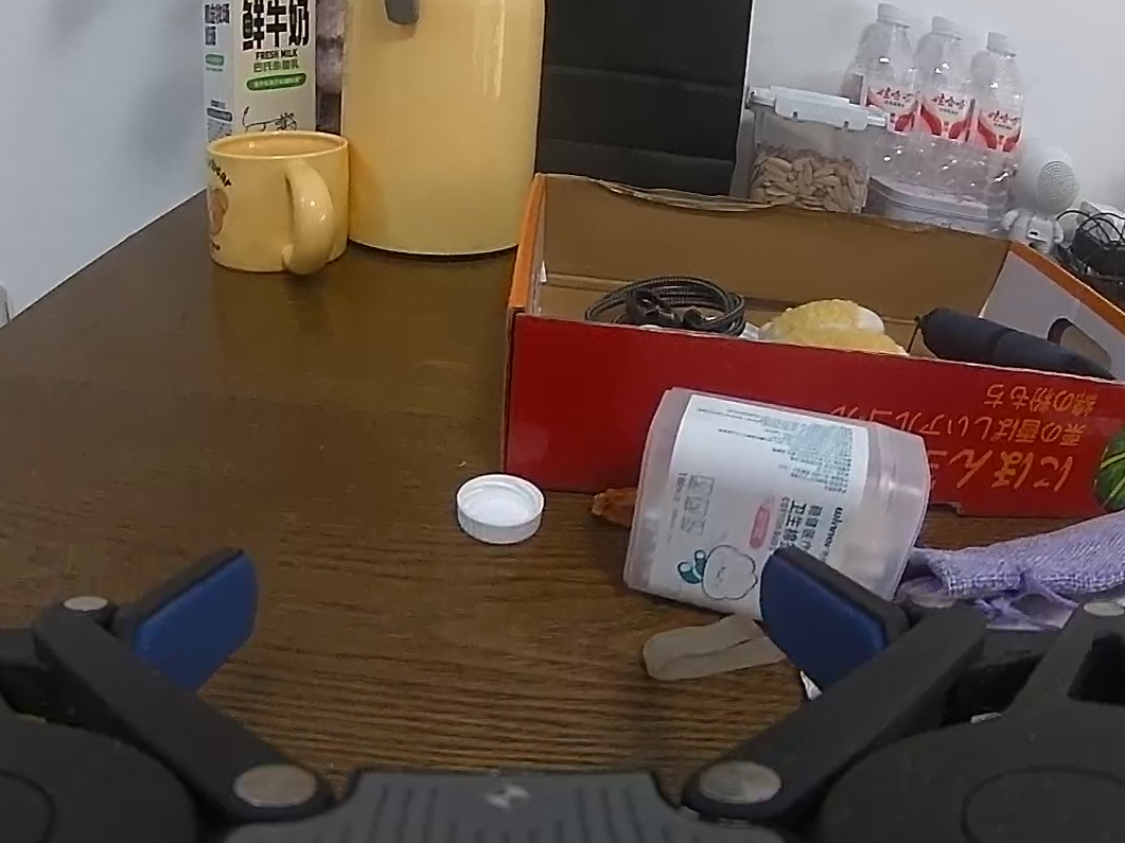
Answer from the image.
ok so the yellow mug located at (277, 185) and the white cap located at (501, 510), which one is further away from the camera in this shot My answer is the yellow mug.
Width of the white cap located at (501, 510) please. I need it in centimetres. I'd estimate 3.0 centimetres.
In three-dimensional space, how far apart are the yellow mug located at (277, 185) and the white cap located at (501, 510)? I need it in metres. Looks like 0.286 metres.
